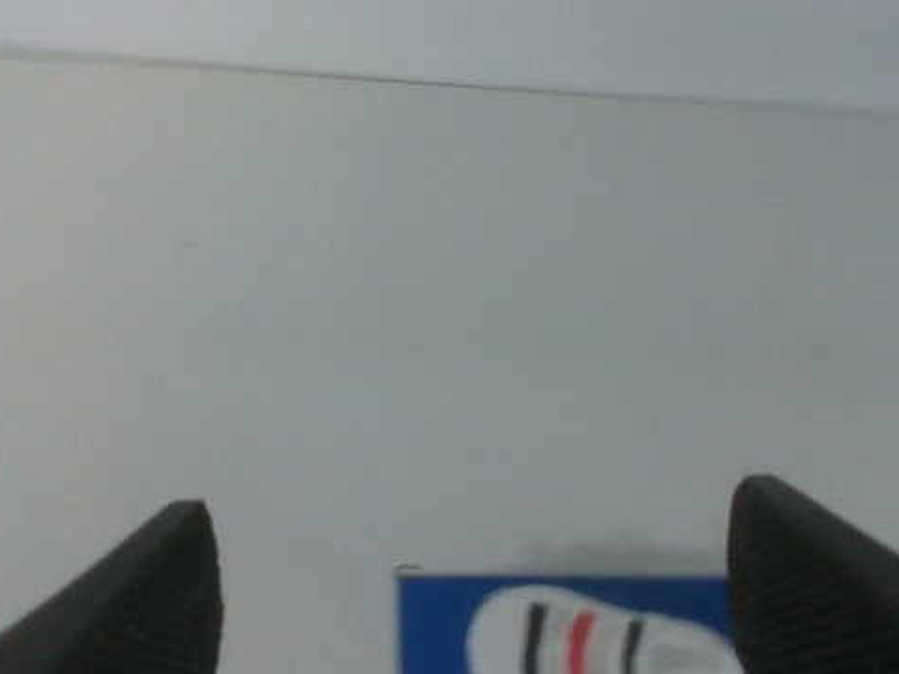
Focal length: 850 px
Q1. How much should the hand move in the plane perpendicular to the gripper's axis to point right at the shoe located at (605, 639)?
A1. Right 68mm and down 211mm

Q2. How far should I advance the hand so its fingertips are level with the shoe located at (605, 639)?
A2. Approx. 220mm

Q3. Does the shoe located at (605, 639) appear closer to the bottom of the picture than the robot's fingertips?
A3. Yes

